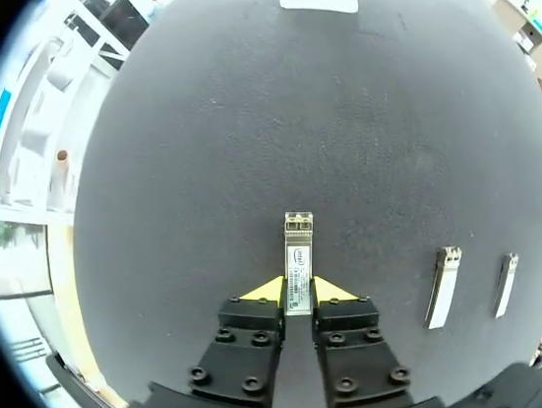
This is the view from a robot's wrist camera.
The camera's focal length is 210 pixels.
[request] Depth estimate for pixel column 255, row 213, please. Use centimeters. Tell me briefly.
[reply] Pixel column 255, row 213 sits 12.0cm from the camera.
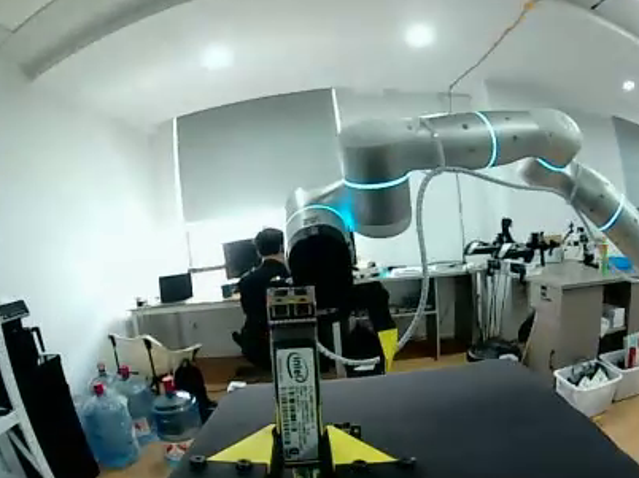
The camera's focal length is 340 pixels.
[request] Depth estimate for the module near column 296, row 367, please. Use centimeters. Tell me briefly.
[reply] The module near column 296, row 367 sits 10.1cm from the camera.
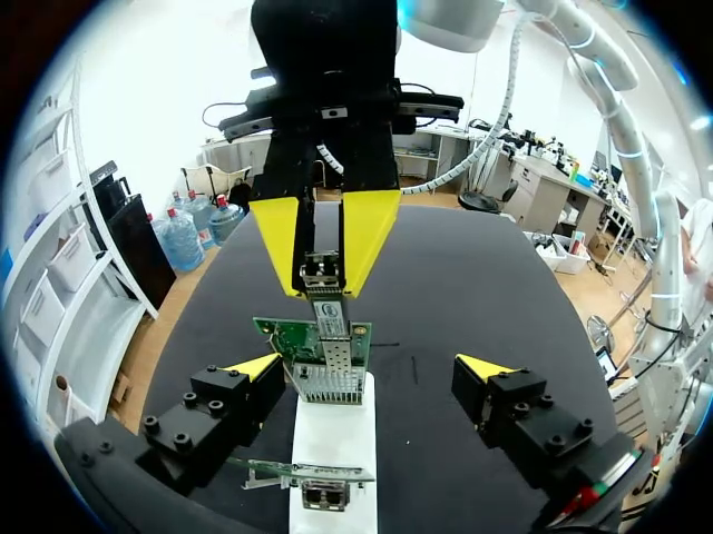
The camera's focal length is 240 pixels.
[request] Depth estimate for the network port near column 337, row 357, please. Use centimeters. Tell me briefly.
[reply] The network port near column 337, row 357 sits 13.0cm from the camera.
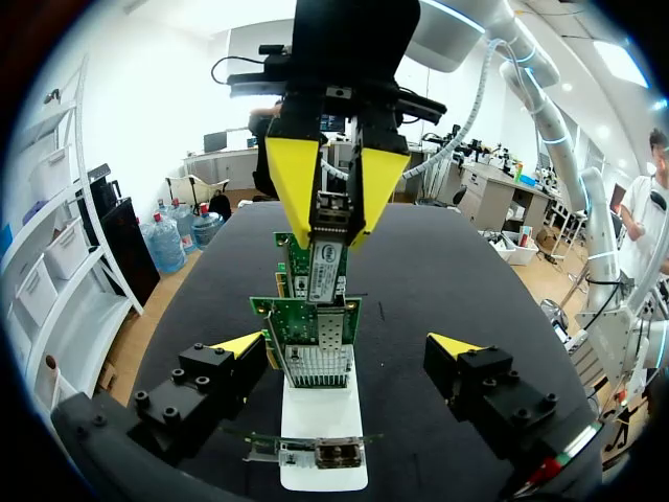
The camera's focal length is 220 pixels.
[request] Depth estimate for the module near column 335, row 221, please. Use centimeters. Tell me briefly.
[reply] The module near column 335, row 221 sits 9.5cm from the camera.
